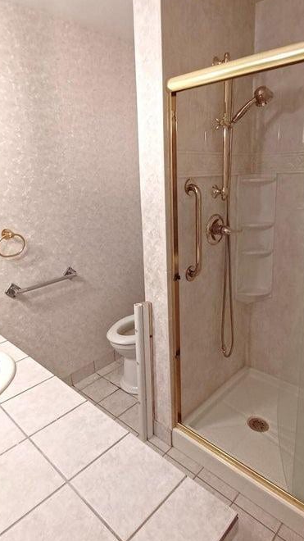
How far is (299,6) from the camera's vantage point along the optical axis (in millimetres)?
1598

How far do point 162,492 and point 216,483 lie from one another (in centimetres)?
106

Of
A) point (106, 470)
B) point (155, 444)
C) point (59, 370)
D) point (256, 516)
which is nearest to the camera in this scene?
point (106, 470)

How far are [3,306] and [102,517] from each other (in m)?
1.30

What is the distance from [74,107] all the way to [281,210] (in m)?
1.32

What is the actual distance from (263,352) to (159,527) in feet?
5.60

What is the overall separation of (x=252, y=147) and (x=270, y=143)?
0.36ft

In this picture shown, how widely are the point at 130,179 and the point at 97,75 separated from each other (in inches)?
25.9

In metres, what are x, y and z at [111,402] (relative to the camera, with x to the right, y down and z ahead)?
(-0.26, 0.82, 2.09)

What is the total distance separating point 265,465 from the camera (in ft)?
5.12

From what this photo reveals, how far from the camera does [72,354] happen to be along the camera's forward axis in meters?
2.15

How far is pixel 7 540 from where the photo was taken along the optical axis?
0.59 m

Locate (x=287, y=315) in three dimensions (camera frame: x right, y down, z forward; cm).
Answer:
(81, 26, 200)

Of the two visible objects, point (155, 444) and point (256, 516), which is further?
point (155, 444)

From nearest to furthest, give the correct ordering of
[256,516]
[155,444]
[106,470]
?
[106,470]
[256,516]
[155,444]

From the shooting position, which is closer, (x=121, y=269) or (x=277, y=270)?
(x=277, y=270)

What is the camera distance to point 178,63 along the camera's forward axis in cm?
131

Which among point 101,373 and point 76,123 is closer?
point 76,123

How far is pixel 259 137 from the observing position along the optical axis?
189cm

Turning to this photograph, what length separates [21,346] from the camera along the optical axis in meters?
1.84

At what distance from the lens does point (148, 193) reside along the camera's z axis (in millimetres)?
1434

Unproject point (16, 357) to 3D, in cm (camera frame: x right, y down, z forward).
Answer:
(-47, 30, 114)

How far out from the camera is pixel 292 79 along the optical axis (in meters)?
1.69
